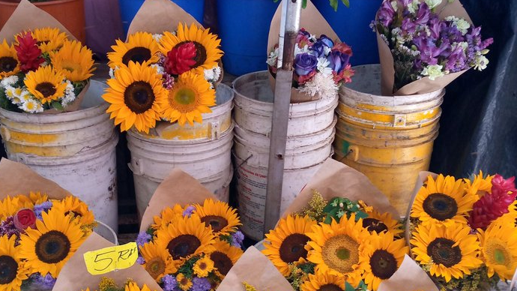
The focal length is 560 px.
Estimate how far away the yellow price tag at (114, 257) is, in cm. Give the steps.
Endpoints: (85, 266), (138, 252)
Actual span ≈ 11.6 cm
Apparent span = sqrt((138 - 85)^2 + (266 - 252)^2) = 55 px
Depth = focal length * actual span / apparent span = 560 * 11.6 / 55 = 118.1 cm
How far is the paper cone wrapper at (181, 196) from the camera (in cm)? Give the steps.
Endpoints: (139, 232), (213, 195)
Actual span ≈ 23.4 cm
Apparent span = sqrt((213 - 139)^2 + (232 - 195)^2) = 83 px
Depth = focal length * actual span / apparent span = 560 * 23.4 / 83 = 157.9 cm
